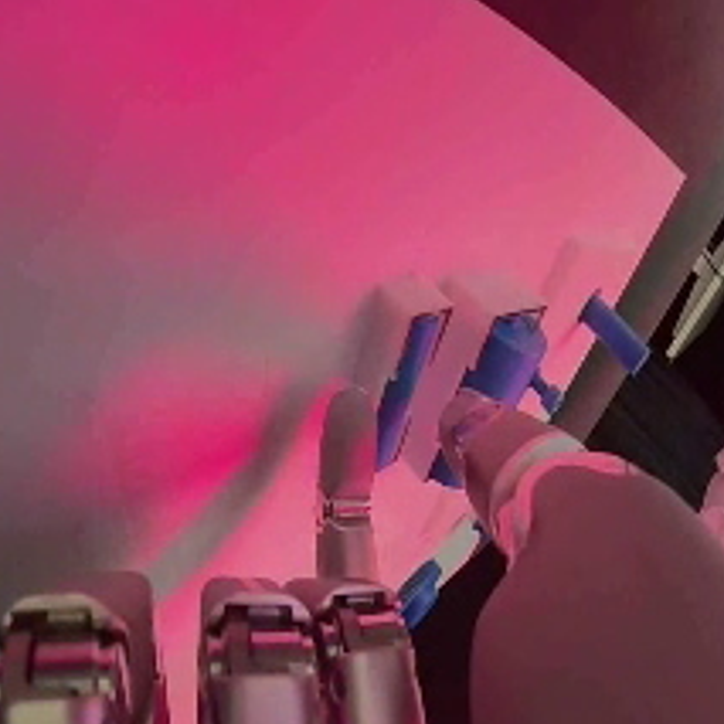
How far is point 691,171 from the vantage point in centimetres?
29.3

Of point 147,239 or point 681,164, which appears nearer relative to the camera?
point 147,239

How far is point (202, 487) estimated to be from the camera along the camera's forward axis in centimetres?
11.5

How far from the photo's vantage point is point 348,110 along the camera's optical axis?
93 mm

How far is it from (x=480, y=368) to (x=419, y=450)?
0.036 meters

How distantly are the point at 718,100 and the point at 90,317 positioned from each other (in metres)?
0.371

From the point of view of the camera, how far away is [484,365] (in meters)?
0.150

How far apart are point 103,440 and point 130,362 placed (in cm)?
1.5

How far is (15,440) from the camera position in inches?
2.79

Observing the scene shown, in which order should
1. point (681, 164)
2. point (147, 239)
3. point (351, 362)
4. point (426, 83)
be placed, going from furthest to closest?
point (681, 164) → point (351, 362) → point (426, 83) → point (147, 239)

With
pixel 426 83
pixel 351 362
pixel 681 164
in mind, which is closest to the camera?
pixel 426 83

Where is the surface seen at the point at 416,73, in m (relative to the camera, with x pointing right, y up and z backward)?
(0.010, 0.052, -0.099)

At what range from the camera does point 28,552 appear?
3.19 inches

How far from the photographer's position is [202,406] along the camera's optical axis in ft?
0.340

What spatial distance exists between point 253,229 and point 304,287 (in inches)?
0.81

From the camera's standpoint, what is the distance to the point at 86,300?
73mm

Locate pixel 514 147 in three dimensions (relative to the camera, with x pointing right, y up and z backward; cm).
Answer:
(4.5, 5.5, -13.6)

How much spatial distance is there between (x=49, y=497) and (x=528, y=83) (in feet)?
0.476

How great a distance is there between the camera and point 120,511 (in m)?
0.097

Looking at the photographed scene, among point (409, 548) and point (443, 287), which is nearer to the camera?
point (443, 287)

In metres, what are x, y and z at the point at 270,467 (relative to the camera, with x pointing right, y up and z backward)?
(-0.027, -0.024, -0.133)

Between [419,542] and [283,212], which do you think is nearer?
[283,212]

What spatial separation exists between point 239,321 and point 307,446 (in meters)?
0.051
